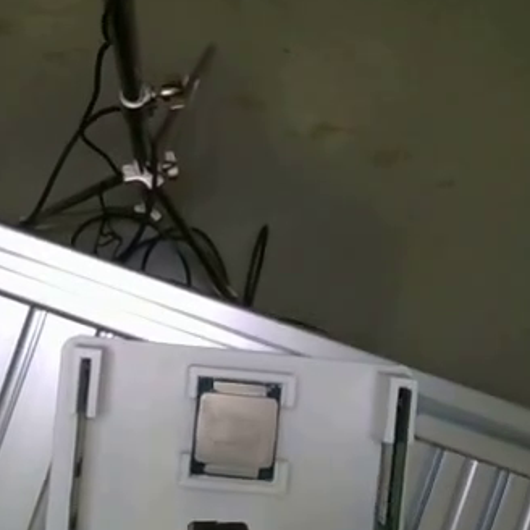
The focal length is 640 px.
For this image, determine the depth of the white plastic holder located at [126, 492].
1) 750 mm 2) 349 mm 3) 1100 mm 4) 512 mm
2
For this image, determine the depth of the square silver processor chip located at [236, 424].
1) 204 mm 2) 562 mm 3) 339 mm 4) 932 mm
3
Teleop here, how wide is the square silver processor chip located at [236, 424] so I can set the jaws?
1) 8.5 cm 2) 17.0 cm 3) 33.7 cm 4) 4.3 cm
4
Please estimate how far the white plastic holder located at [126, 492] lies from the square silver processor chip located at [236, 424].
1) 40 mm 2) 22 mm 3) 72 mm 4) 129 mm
3
